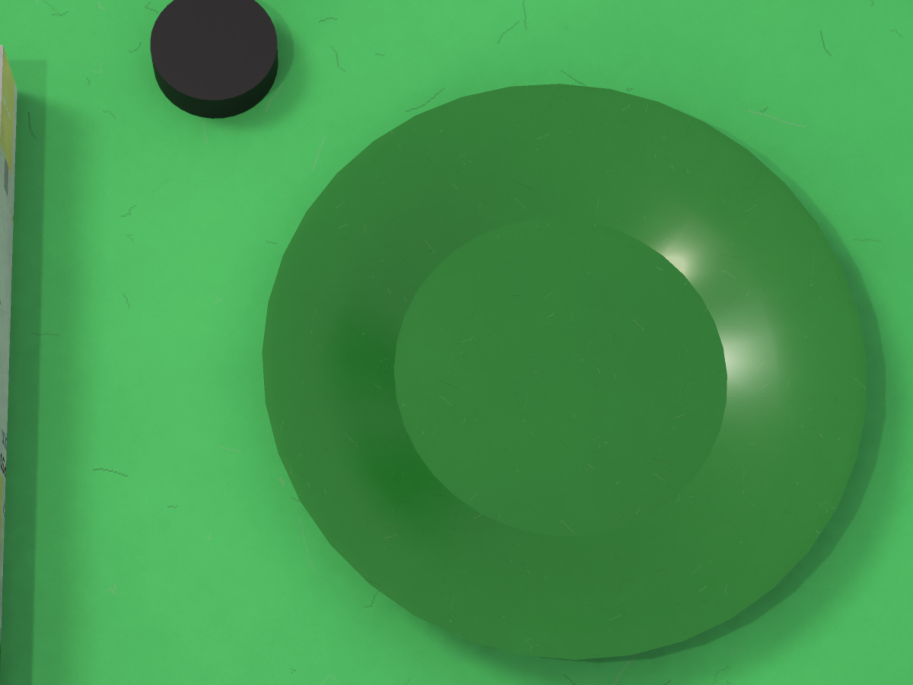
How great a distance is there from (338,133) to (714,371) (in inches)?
5.17

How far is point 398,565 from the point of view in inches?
20.74

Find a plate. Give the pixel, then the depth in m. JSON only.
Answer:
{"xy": [564, 371], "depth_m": 0.561}

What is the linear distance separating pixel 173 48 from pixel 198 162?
0.03 meters

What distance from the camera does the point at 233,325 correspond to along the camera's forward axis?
1.847ft

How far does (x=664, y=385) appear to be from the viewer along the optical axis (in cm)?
56.1

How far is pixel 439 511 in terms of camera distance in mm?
541

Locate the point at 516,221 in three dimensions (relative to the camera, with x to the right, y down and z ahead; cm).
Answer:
(1.7, -3.5, 57.5)

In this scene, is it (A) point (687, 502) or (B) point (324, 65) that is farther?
(B) point (324, 65)

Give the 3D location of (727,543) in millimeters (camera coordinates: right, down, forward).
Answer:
(74, 55, 538)

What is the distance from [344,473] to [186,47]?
0.14 meters

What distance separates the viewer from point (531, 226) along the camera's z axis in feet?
1.89

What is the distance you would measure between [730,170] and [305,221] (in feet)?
0.41

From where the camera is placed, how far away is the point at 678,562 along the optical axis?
1.760ft

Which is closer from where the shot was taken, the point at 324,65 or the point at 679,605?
the point at 679,605

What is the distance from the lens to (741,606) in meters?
0.53

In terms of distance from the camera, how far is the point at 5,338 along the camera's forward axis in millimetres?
549
